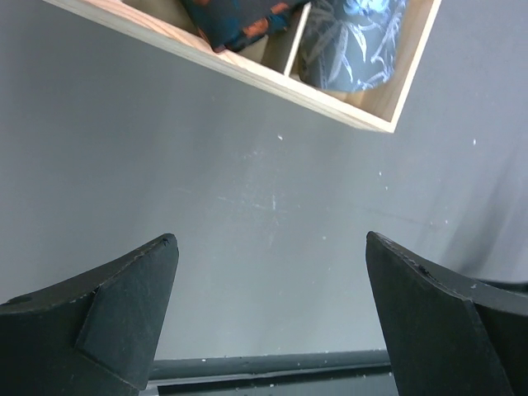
How far are you from the pale wooden compartment tray seen at column 158, row 22? Measure from the fingertips. (in inches)
Distance is 5.3 in.
Compute the distance between the fingertips and the dark floral roll seen at column 232, row 25. (in inches)
Around 4.2 in to the dark floral roll seen at column 232, row 25.
